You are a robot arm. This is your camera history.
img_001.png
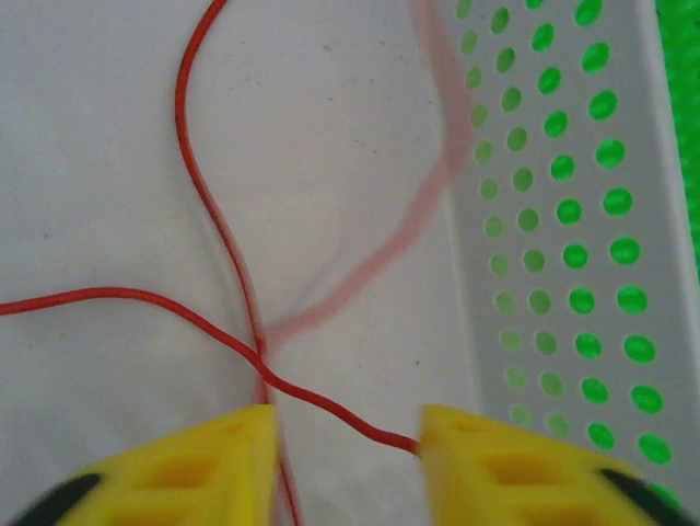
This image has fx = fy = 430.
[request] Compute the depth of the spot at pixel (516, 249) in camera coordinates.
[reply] 0.154 metres
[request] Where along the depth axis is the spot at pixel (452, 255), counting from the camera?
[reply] 0.175 metres
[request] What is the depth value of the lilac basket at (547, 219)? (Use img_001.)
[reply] 0.143 metres
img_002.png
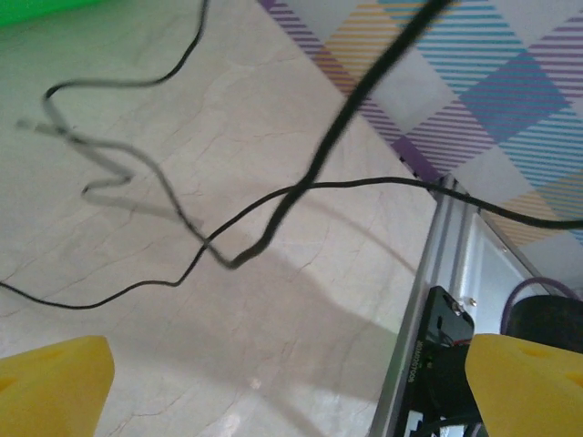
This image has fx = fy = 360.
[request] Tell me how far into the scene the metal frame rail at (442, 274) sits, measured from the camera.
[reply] 0.420 metres
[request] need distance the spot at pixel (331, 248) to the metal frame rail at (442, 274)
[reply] 0.171 metres
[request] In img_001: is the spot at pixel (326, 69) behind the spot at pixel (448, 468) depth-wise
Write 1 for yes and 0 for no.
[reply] 1
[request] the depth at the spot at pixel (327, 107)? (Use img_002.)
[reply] 0.421 metres
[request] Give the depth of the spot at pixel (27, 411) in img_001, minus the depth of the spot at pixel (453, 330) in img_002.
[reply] -0.267 metres
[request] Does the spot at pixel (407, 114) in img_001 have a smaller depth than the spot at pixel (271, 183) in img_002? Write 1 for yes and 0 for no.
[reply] 1
